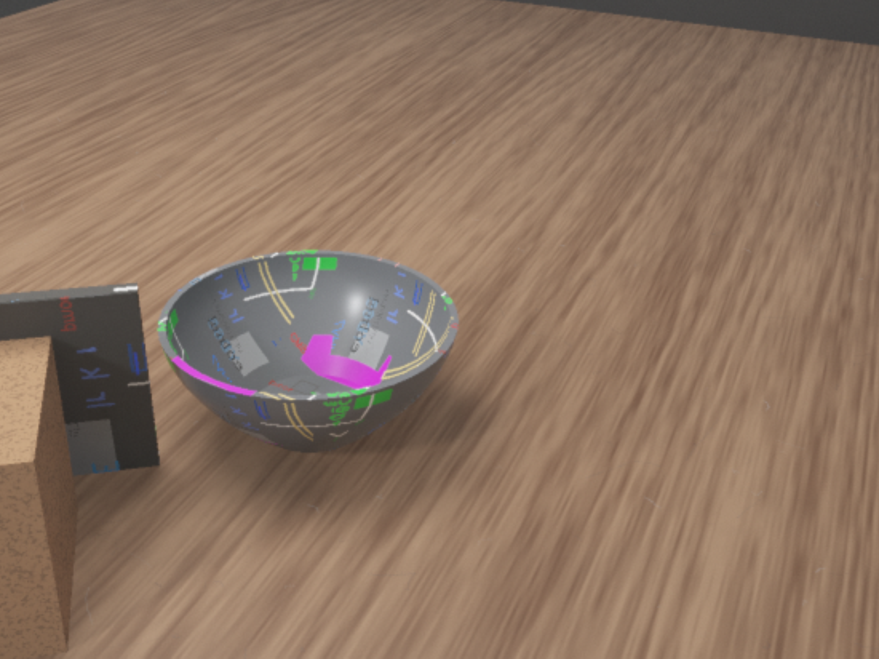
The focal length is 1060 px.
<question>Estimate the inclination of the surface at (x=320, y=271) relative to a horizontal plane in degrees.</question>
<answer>70</answer>
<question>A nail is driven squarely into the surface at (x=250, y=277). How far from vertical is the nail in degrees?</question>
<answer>72</answer>
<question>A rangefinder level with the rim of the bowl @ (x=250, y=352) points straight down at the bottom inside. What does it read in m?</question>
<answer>0.053</answer>
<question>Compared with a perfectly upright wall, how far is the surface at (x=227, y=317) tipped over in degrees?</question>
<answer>32</answer>
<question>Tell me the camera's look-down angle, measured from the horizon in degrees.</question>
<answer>30</answer>
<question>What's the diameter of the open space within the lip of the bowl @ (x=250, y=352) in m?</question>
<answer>0.133</answer>
